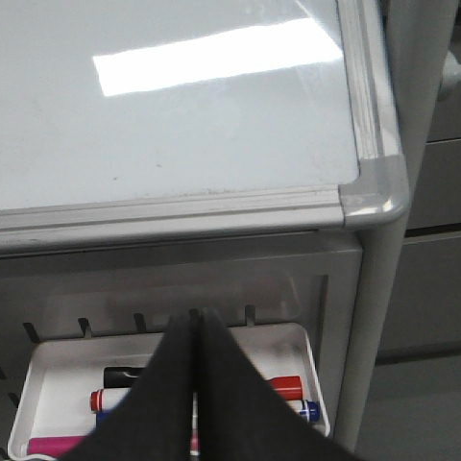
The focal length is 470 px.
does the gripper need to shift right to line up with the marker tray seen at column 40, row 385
No
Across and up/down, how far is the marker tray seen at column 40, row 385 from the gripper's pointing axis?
0.113 meters to the left / 0.165 meters down
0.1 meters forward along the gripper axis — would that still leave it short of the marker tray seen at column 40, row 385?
Yes
